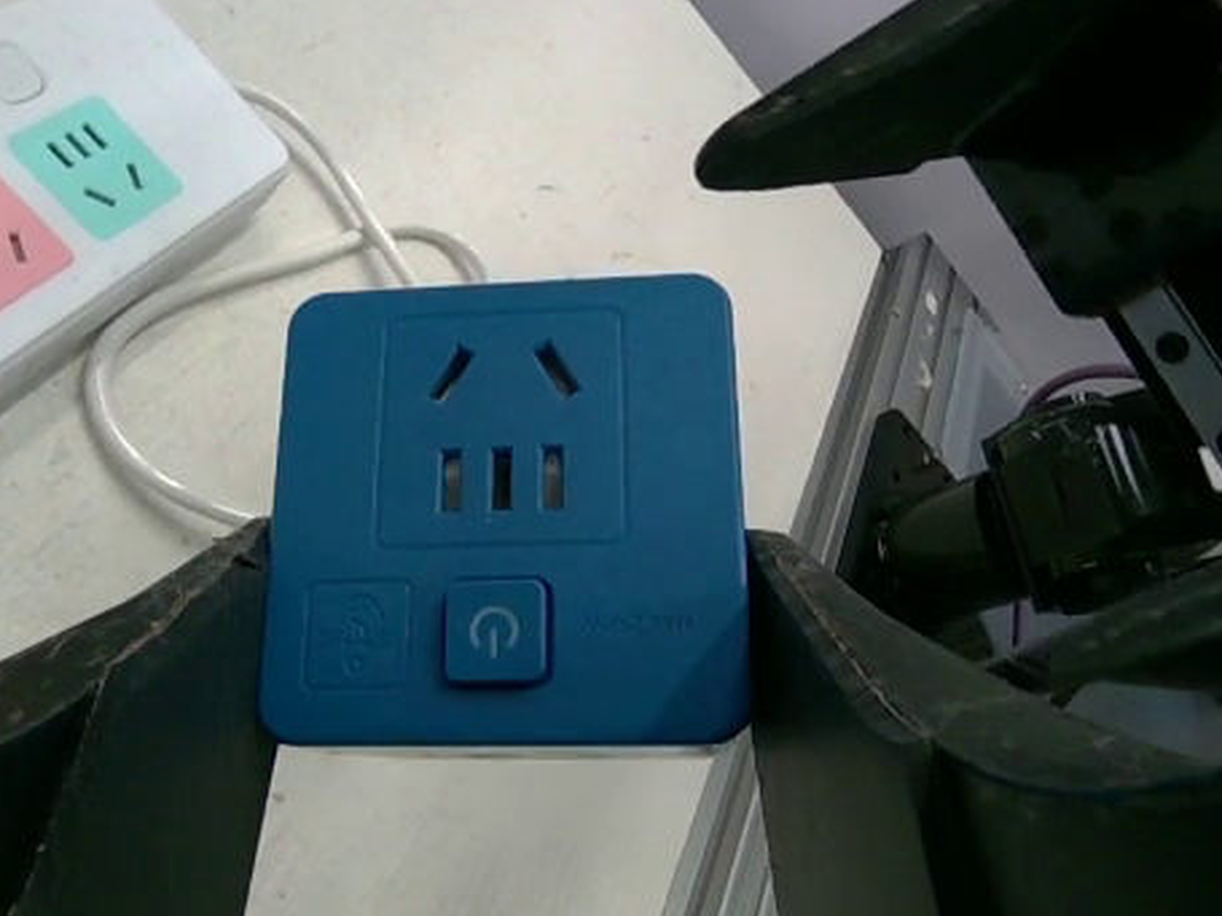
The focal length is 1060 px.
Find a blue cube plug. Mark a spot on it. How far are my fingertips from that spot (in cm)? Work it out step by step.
Where the fingertips would meet: at (519, 550), depth: about 14.9 cm
Blue cube plug: at (508, 500), depth: about 13.0 cm
Ahead = object depth - fingertip depth = 13.0 - 14.9 = -1.9 cm
Right of the fingertips: about -0.1 cm
Down from the fingertips: about -0.8 cm
Distance = sqrt(ahead^2 + right^2 + down^2) = sqrt((-1.9)^2 + (-0.1)^2 + (-0.8)^2) = 2.1 cm
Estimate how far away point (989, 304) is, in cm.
73.8
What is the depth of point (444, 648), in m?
0.123
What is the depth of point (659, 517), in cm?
12.6
